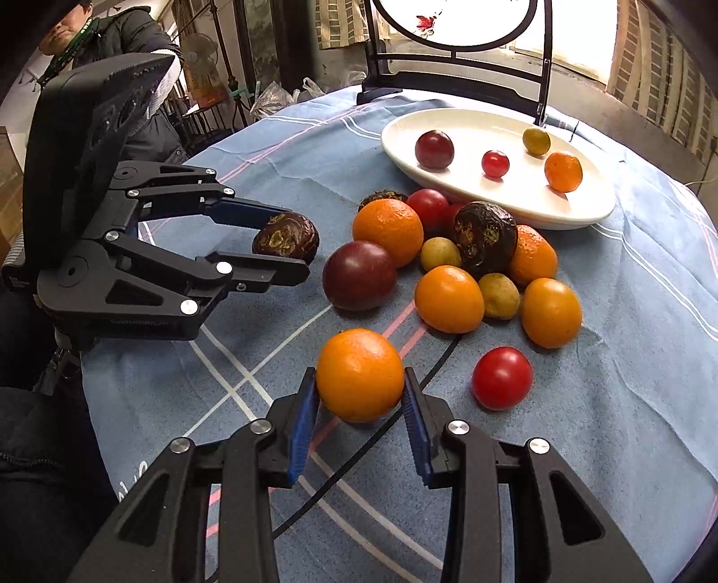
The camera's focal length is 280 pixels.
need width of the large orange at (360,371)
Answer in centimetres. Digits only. 3.5
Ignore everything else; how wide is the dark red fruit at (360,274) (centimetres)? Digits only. 4.1
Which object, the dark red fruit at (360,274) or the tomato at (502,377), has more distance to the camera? dark red fruit
